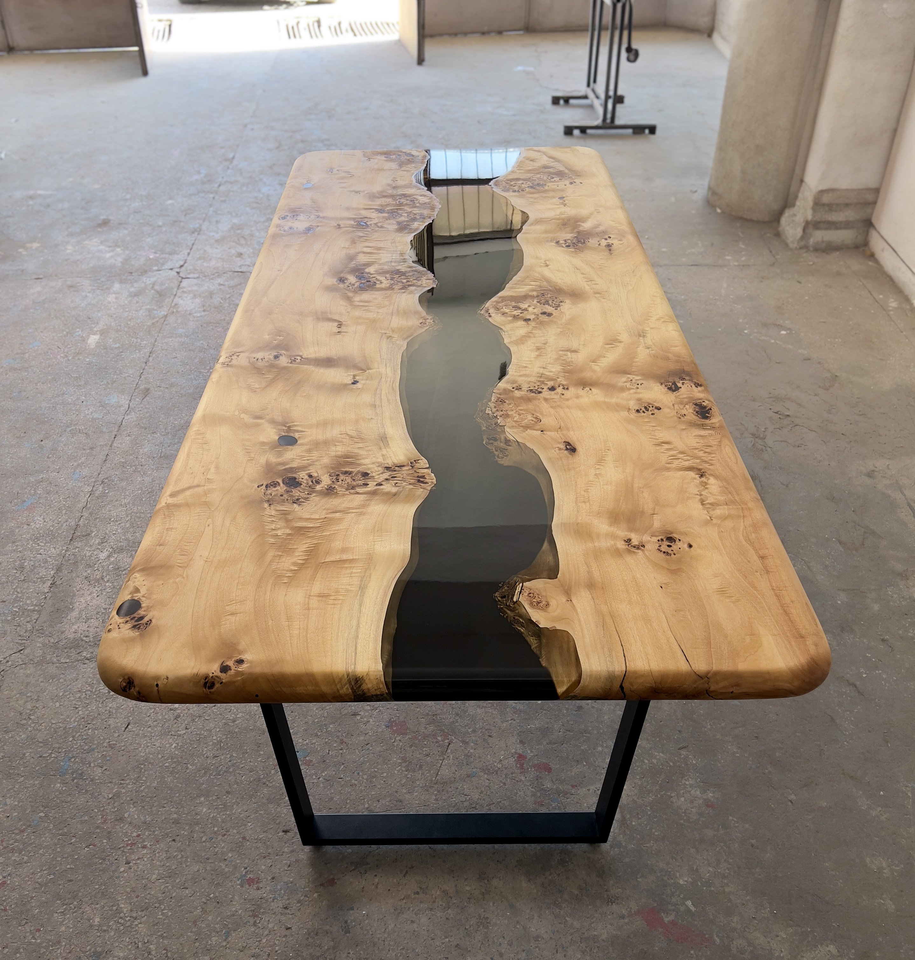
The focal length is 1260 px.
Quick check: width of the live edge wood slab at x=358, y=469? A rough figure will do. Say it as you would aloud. one hundred one centimetres
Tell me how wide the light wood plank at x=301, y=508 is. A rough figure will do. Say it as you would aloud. forty-three centimetres
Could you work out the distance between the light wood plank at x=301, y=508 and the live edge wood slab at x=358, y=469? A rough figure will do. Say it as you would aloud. fourteen centimetres
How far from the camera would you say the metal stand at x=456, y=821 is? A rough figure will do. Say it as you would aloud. two hundred forty-nine centimetres
